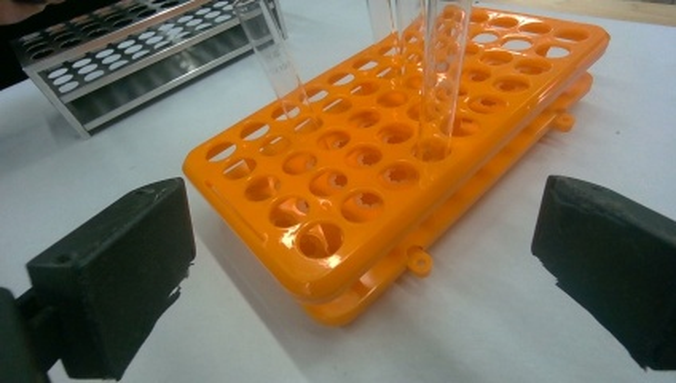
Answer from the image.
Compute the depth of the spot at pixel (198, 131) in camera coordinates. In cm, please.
approximately 30.2 cm

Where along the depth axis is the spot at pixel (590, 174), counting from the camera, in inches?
approximately 7.8 in

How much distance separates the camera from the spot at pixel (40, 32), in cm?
approximately 33.5 cm

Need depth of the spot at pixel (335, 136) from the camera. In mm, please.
approximately 188 mm

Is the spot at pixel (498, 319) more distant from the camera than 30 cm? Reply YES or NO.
NO

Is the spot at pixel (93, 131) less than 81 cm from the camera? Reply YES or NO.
YES

